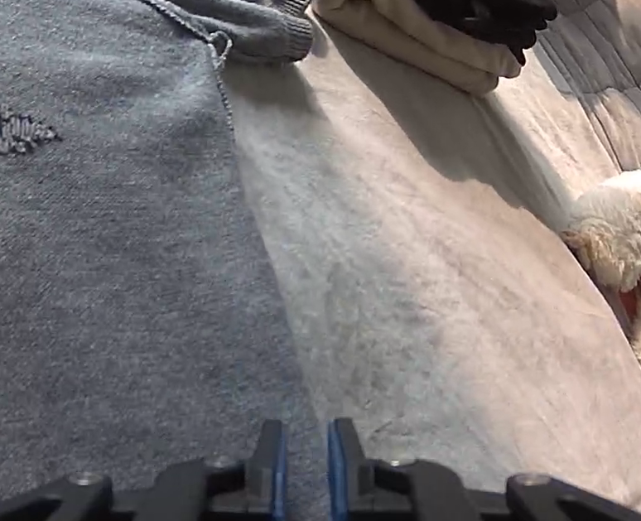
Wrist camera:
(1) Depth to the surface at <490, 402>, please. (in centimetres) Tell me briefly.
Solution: In camera coordinates, the surface at <490, 402> has a depth of 26.6 cm.
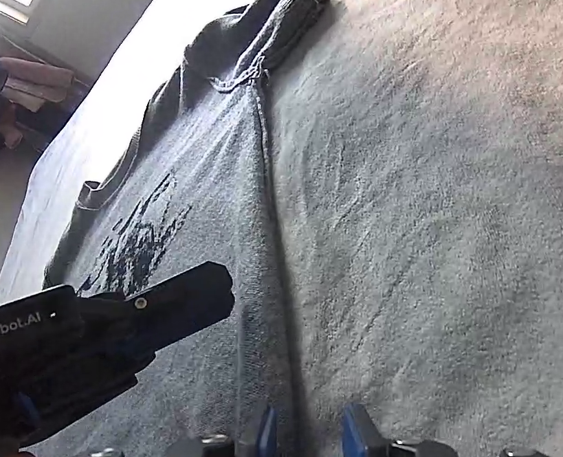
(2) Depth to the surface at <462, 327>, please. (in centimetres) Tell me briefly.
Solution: In camera coordinates, the surface at <462, 327> has a depth of 13.5 cm.
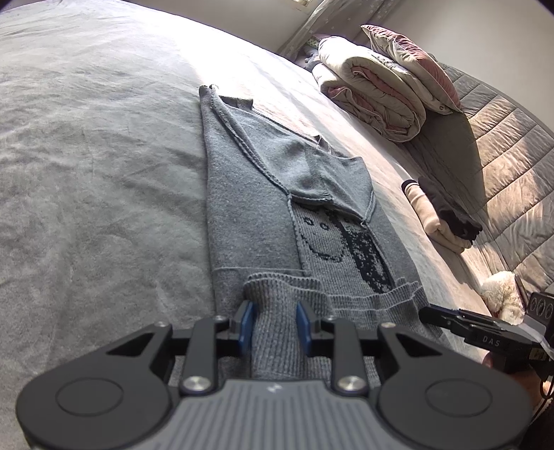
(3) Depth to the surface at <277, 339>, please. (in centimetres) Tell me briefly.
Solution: In camera coordinates, the surface at <277, 339> has a depth of 14.0 cm.
